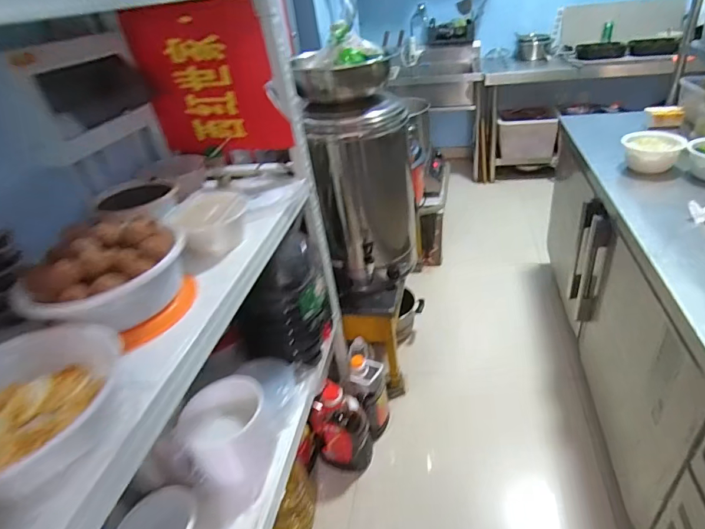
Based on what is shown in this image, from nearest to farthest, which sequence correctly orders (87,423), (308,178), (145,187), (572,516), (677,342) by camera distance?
1. (87,423)
2. (677,342)
3. (145,187)
4. (308,178)
5. (572,516)

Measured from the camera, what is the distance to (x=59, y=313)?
0.639m

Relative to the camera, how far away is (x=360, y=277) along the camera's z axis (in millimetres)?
1648

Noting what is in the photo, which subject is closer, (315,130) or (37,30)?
(37,30)

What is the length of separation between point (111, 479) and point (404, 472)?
1.495m

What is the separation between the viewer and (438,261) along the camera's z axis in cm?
261.0

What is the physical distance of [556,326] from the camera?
2.012 meters

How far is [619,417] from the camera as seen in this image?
47.92 inches

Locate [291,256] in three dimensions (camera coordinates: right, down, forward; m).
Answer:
(-0.157, -0.021, 1.160)

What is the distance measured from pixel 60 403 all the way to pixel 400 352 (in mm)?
1543

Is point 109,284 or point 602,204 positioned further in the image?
point 602,204

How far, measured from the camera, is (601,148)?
62.99 inches

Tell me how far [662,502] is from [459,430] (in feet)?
3.358

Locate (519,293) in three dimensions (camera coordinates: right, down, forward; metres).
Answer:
(0.933, 0.159, 2.311)

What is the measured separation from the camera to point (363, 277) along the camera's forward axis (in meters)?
1.651

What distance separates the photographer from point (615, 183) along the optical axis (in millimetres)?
1355

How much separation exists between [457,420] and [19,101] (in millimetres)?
1819

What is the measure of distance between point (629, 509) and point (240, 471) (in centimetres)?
107.5

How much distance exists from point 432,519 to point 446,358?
71.5cm

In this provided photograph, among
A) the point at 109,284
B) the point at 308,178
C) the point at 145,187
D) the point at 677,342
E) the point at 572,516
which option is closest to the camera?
the point at 109,284

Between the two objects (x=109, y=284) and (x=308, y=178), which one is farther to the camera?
(x=308, y=178)

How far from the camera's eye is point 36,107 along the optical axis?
0.840m

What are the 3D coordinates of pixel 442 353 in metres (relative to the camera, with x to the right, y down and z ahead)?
(0.465, 0.457, 2.177)
